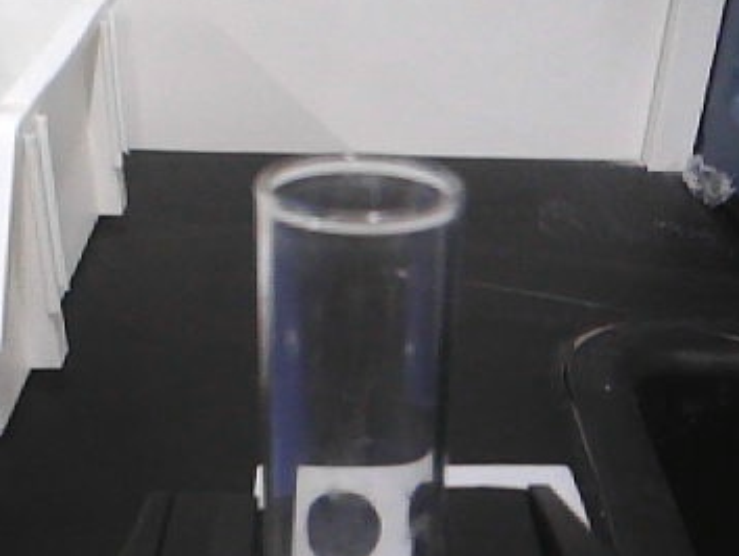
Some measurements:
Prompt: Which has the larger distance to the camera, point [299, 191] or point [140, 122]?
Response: Point [140, 122]

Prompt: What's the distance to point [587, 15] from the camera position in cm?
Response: 57.0cm

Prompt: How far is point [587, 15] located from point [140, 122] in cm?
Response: 25.7cm

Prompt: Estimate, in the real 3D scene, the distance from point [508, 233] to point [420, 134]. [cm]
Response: 10.7cm

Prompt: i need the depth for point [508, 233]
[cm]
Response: 52.8cm

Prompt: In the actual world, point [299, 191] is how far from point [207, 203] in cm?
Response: 46.3cm

